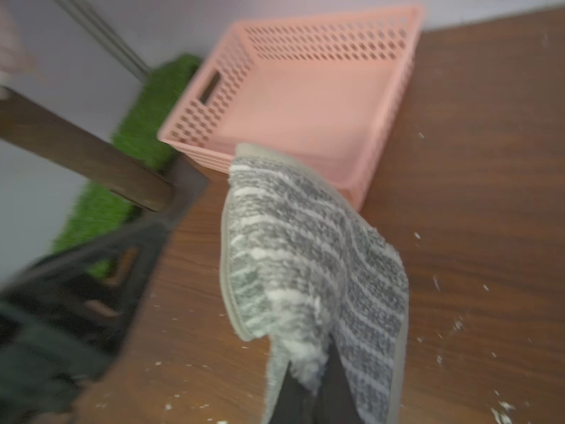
Who is nearer to the camera, the spot at 408,110 or the spot at 54,40?
Answer: the spot at 408,110
How far away does the spot at 498,242 sit from the point where this was shot?
Answer: 0.224 m
how far away is the spot at 335,329 from the camera in this shot
Answer: 0.091 m
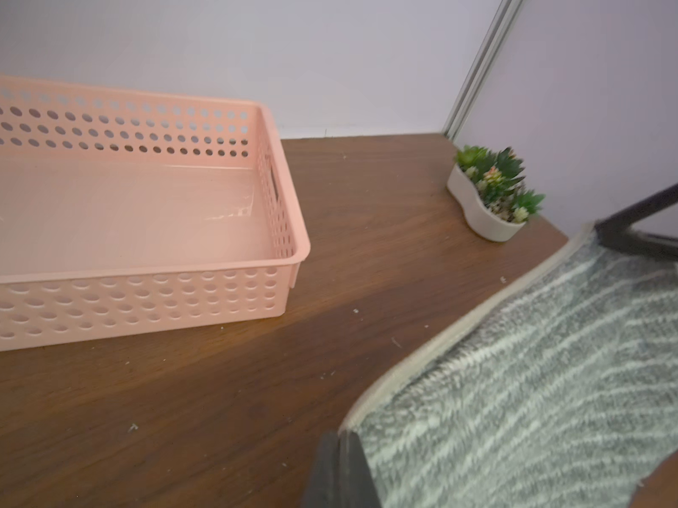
Who is nearer to the camera, the spot at 128,241 or the spot at 223,289?
Answer: the spot at 223,289
How far away does the spot at 373,126 sit from the point where this was shot?
Answer: 0.629 m
how far away is the spot at 325,129 from the camera in this shot
Answer: 0.572 m
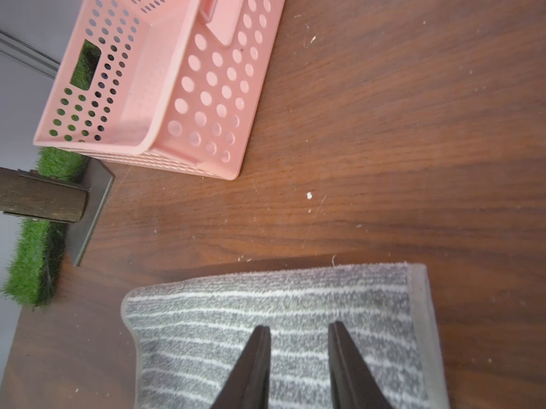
Who is nearer to the camera, the spot at 209,200 or the spot at 241,101?
Answer: the spot at 241,101
How far away does the spot at 53,221 sit from the point where this was shot?
Answer: 0.427 m
how far away is the spot at 383,62 from the camera in this shot
Answer: 0.157 m
